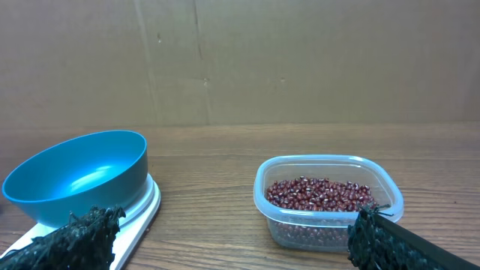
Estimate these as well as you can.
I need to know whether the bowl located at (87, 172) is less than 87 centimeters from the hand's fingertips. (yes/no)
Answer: yes
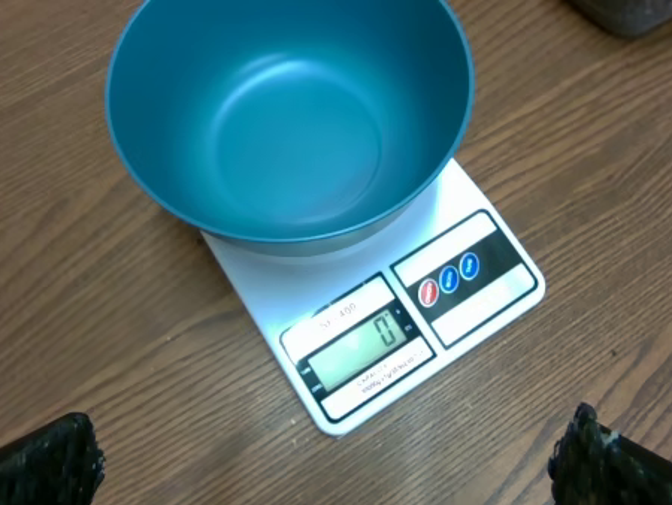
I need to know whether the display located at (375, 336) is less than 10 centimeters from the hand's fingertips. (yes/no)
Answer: no
